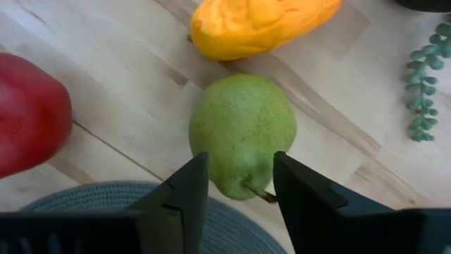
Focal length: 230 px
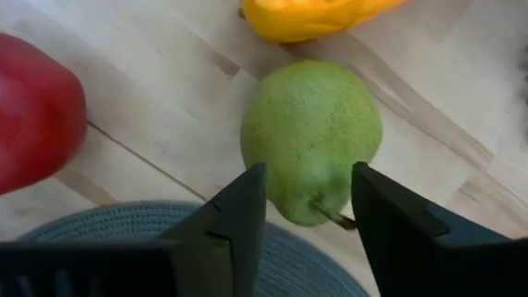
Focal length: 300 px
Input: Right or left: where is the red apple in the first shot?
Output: left
